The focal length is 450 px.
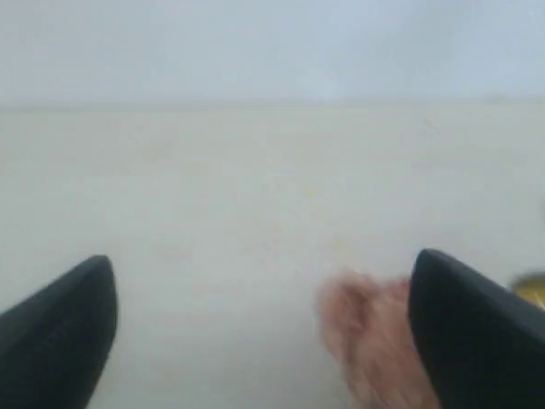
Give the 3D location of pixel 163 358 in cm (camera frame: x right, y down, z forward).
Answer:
(-9.0, 12.6, 37.4)

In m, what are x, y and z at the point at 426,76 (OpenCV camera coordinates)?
(0.190, -0.158, 0.553)

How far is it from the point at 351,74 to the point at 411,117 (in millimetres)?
115

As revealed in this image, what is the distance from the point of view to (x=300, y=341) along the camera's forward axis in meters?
0.390

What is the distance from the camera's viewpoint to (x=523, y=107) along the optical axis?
61.6 centimetres

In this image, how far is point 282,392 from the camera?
36.2cm

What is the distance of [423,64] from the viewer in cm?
53.7

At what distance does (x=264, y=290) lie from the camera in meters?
0.419

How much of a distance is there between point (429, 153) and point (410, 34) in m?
0.143

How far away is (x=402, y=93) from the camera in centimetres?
57.1

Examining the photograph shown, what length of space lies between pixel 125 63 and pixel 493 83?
0.452m

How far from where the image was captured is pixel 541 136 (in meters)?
0.585

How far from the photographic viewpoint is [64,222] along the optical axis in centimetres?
45.1

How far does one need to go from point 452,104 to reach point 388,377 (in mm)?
457

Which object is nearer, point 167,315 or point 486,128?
point 167,315

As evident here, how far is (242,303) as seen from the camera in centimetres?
40.9

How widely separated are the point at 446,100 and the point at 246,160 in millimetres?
281

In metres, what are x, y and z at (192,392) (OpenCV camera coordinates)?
(-0.063, 0.147, 0.359)

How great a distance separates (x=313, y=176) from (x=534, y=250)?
23.8 centimetres
